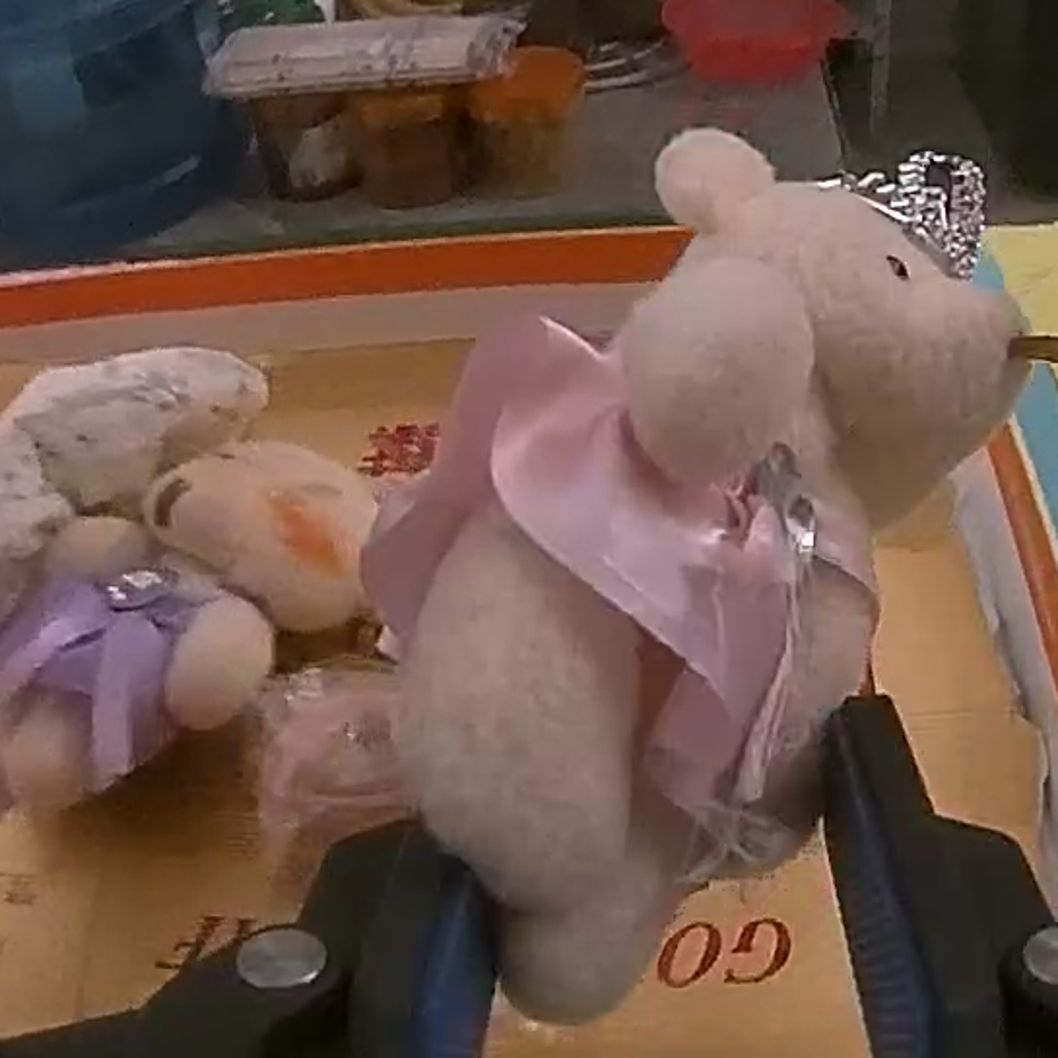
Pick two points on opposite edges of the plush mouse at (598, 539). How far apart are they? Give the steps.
Physical span ≈ 4.4 cm
Edge pixels: (438, 447), (855, 689)
Span in the image = √((855 − 438)² + (689 − 447)²) = 482 px
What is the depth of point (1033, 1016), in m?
0.072
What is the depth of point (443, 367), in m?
0.320
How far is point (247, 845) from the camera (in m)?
0.210
